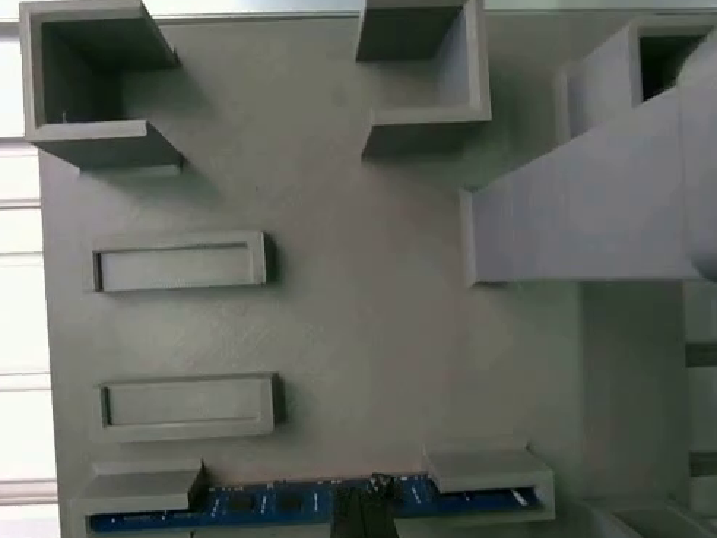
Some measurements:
Does pixel (143, 355) lie beyond 3 inches of the camera?
Yes
Tell me the distance from the viewpoint to the ram at (254, 505). Answer in inches.
Roughly 6.9 inches
distance from camera to pixel (689, 455) (inches)?
Roughly 8.4 inches
Work out how far the ram at (254, 505) is from pixel (580, 528). Answer in inches.
Roughly 4.4 inches
depth check: pixel (628, 322) vs pixel (679, 262), which is farther
Pixel (628, 322)
From this vantage point, how far off is pixel (703, 317) (inches)?
Roughly 8.4 inches
